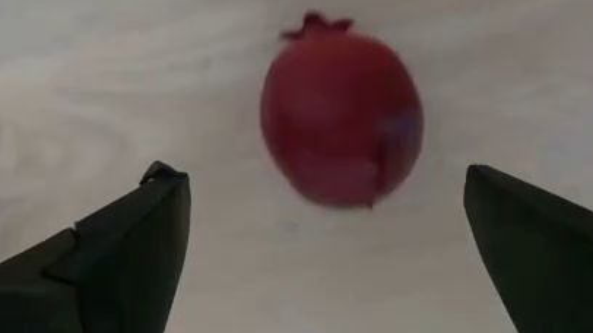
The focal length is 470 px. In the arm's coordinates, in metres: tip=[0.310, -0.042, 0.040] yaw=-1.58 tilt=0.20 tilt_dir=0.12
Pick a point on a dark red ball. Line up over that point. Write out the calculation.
Dark red ball: at (341, 117)
Where the gripper would land: (323, 166)
Offset right in the picture ≈ 0.005 m
Offset up in the picture ≈ 0.013 m
Picture right, in the arm's axes = (cos(yaw), sin(yaw)) = (cos(-1.58), sin(-1.58)) = (-0.009, -1.000)
Picture up, in the arm's axes = (-sin(yaw), cos(yaw)) = (1.000, -0.009)
Move = offset right · picture right + offset up · picture up = 0.005 · (-0.009, -1.000) + 0.013 · (1.000, -0.009) = (0.013, -0.005) m
Goal = tip + move = (0.310, -0.042) + (0.013, -0.005) = (0.323, -0.047) m
Distance to move = √(0.013² + (-0.005)²) = 0.014 m
Lined up to begin with (within 0.02 m)? 0.014 < 0.02, so yes
